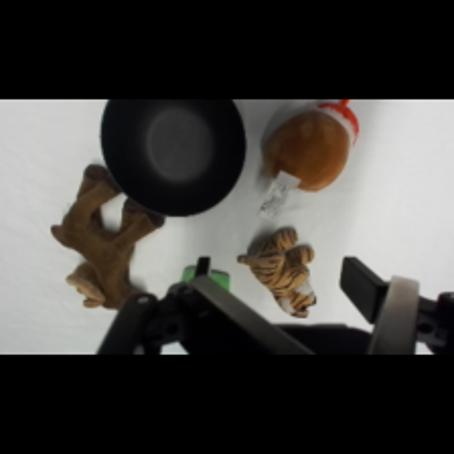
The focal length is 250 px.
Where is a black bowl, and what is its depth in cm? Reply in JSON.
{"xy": [175, 153], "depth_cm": 35.3}
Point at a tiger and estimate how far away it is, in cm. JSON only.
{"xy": [284, 268], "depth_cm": 37.1}
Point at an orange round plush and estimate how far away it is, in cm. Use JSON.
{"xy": [307, 150], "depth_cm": 28.8}
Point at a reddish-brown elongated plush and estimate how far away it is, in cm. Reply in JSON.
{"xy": [102, 244], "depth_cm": 35.2}
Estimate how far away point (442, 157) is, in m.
0.37
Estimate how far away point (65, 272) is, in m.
0.41
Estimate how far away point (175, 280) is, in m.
0.42
